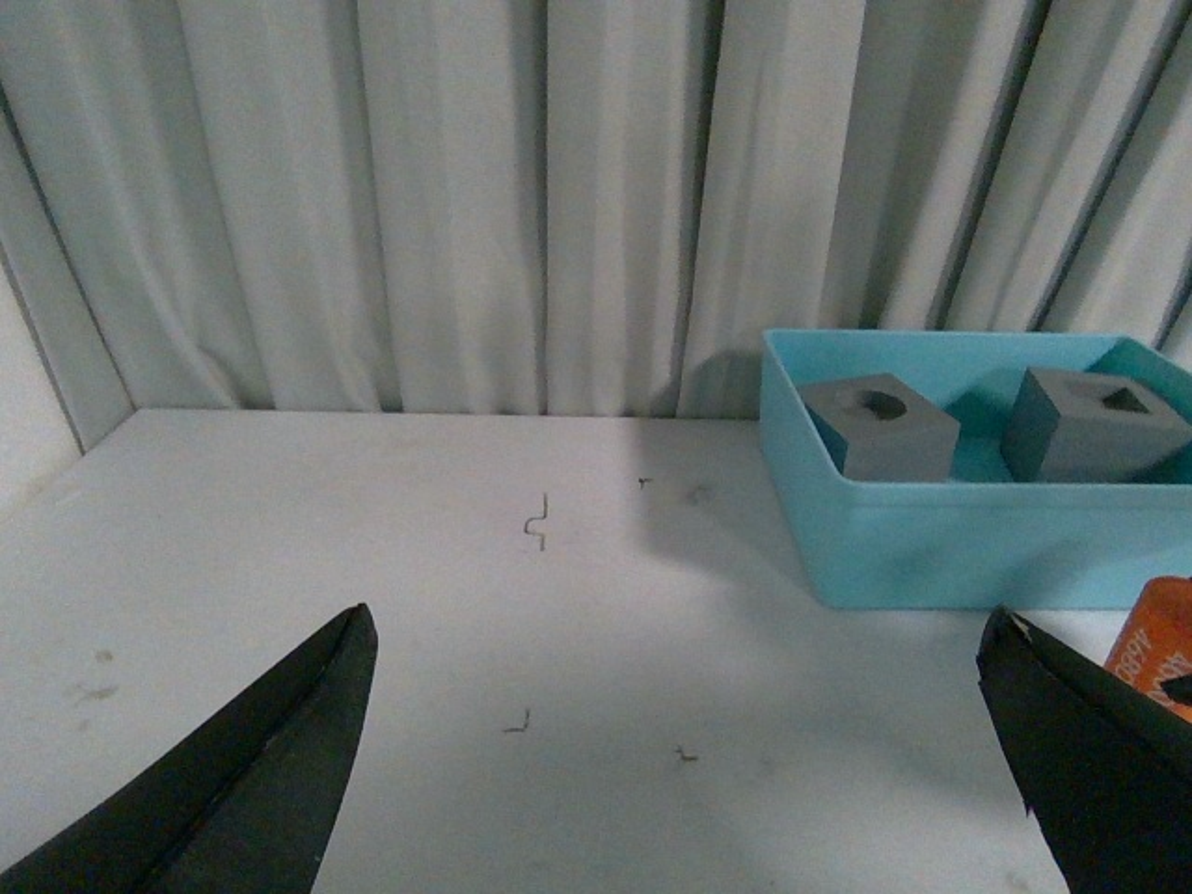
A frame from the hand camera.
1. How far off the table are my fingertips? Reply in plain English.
The drop is 26.6 centimeters.
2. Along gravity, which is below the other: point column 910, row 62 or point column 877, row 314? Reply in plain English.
It's point column 877, row 314.
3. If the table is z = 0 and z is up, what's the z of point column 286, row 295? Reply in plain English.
It's 12.1 centimeters up.
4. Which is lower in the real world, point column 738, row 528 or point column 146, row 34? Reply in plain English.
It's point column 738, row 528.
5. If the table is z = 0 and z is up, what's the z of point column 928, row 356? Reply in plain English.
It's 7.9 centimeters up.
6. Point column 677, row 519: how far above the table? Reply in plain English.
Its height is 0.0 centimeters.
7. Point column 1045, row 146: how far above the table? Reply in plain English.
Its height is 24.5 centimeters.
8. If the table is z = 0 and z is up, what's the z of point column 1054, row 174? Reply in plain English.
Its height is 22.6 centimeters.
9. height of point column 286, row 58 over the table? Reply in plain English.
Its height is 29.7 centimeters.
